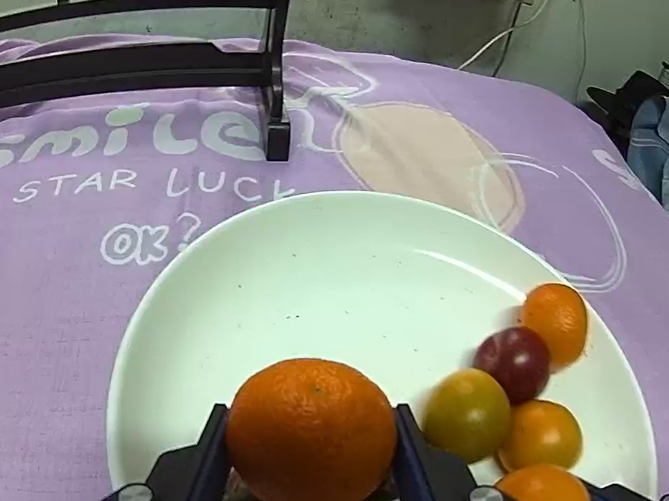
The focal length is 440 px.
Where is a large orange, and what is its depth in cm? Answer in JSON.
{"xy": [311, 430], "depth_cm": 9.6}
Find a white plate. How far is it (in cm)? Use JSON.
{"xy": [387, 285], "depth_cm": 23.7}
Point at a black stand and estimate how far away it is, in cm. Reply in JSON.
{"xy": [164, 59], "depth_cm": 30.0}
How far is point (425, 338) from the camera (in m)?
0.22
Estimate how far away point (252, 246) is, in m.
0.21
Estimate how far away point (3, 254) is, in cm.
21.1
